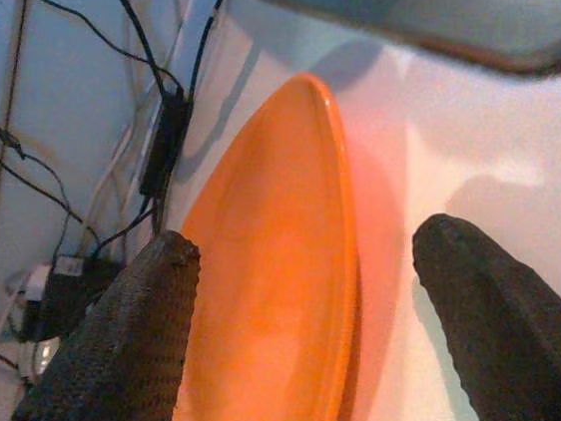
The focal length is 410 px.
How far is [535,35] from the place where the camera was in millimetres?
100

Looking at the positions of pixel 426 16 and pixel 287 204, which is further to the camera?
pixel 287 204

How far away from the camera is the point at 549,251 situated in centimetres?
9.0

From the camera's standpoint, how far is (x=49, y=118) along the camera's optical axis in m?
0.491

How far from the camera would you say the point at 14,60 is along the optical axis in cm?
44.7

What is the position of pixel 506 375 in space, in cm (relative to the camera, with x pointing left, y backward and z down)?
(-3.8, -6.7, 2.8)

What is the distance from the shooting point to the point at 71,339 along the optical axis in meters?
0.065

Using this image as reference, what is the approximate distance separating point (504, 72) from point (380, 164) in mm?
49

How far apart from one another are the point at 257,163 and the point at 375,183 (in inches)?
4.29

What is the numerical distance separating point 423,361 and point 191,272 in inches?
2.64

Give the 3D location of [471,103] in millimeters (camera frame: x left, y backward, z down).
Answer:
(-54, -115, -30)

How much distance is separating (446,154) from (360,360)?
0.069 meters

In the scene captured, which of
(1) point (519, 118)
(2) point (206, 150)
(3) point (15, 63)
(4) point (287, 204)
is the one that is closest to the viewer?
(1) point (519, 118)

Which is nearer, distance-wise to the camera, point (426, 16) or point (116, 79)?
point (426, 16)

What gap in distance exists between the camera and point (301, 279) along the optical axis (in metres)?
0.168

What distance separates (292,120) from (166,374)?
0.502 ft

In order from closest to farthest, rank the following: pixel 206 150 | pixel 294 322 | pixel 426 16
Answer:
pixel 426 16 → pixel 294 322 → pixel 206 150

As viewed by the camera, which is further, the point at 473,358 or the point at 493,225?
the point at 493,225

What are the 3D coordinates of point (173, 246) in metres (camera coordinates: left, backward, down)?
(0.024, -0.090, 0.008)

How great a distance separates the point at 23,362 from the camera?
508 millimetres

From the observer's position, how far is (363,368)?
0.125 m

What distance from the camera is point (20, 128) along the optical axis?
0.490 metres

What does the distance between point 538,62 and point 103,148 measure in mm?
519
